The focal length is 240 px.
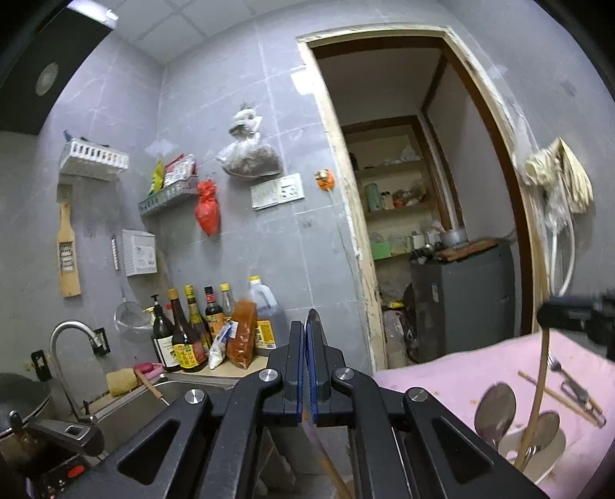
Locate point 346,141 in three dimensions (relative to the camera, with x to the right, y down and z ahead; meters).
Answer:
(0.394, -1.169, 1.950)

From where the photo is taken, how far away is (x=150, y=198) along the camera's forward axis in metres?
0.732

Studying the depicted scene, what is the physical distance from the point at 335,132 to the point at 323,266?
0.451m

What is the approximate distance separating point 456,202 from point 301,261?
1543 millimetres

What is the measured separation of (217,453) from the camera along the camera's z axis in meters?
0.043

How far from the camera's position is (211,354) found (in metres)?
0.664

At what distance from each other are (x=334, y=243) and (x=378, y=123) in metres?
1.703

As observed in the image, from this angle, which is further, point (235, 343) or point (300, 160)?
point (300, 160)

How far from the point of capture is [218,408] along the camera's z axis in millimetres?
66

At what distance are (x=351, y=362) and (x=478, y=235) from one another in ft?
4.369

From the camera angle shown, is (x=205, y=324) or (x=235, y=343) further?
(x=205, y=324)

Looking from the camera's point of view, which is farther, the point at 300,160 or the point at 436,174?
the point at 436,174

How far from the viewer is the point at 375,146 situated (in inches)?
75.72

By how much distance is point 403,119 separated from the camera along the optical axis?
1.694 meters

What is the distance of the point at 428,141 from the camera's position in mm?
1648

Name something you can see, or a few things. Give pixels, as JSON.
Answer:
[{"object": "tap", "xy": [53, 346]}]

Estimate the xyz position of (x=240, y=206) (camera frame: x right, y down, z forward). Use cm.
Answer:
(-21.7, -20.8, 77.4)

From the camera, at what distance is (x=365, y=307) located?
0.715 metres
